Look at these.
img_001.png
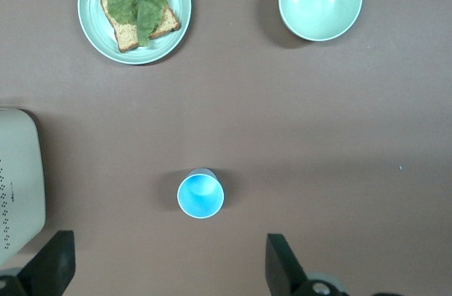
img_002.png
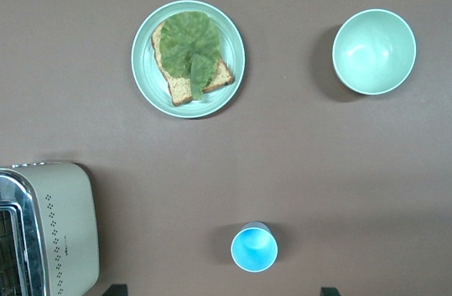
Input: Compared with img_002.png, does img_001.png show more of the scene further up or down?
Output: Down
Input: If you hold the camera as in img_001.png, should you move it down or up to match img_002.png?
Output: Up
